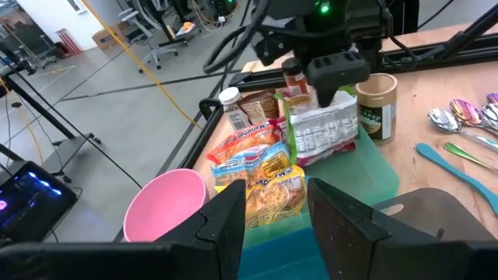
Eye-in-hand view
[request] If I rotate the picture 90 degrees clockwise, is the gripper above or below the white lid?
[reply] below
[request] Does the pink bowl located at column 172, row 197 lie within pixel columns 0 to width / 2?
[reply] yes
